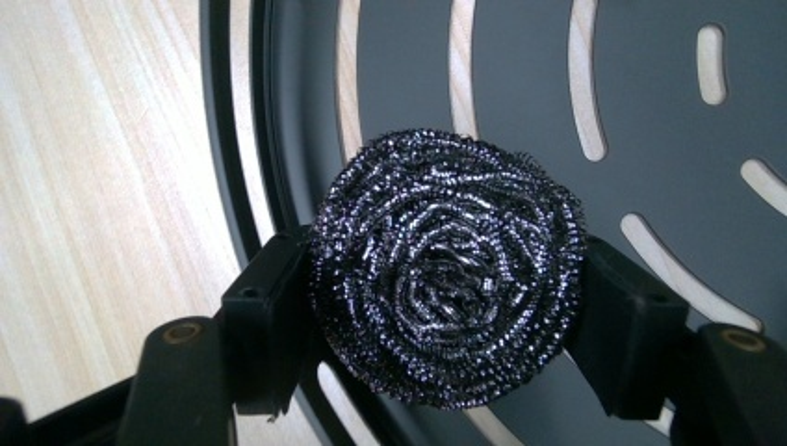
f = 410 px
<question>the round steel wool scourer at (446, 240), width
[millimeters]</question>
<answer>Somewhere near 48mm.</answer>
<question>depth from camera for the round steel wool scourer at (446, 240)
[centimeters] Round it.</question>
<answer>6cm, roughly.</answer>
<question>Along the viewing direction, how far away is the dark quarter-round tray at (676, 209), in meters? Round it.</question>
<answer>Estimated at 0.13m.</answer>
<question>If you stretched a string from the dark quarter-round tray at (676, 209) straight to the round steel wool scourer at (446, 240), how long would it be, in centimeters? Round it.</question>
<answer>Just about 11cm.</answer>
